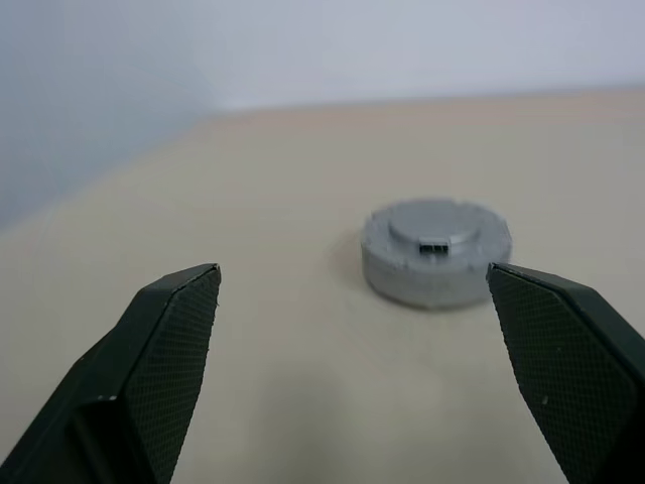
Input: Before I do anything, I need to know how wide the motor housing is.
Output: 0.074m
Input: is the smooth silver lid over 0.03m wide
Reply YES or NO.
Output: YES
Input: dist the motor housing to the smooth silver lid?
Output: 0.034m
